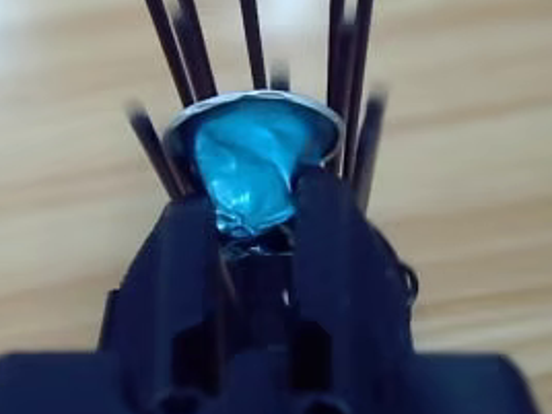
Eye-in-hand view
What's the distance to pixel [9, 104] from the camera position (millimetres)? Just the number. 346
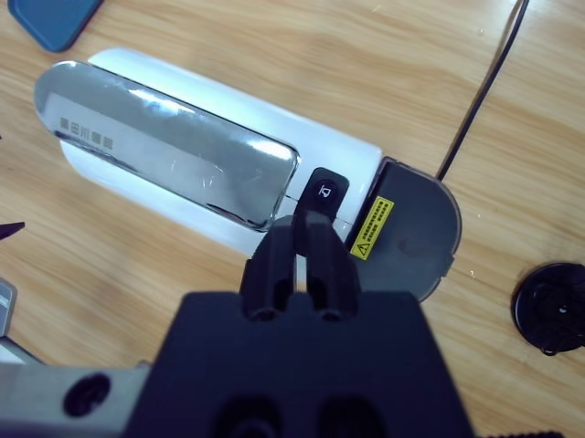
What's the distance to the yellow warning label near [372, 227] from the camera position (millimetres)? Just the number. 190
